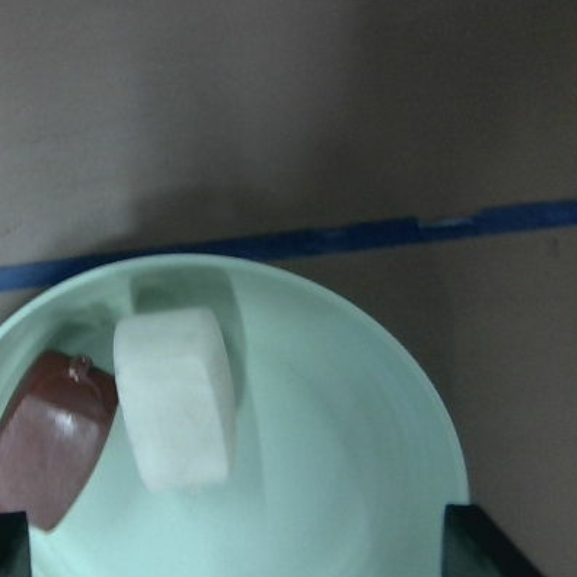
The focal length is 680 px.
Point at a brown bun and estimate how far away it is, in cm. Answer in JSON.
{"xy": [48, 439], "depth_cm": 24.3}
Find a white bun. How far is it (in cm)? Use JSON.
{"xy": [175, 399], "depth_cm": 22.7}
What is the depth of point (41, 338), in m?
0.258
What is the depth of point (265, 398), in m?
0.270
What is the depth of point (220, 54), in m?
0.241
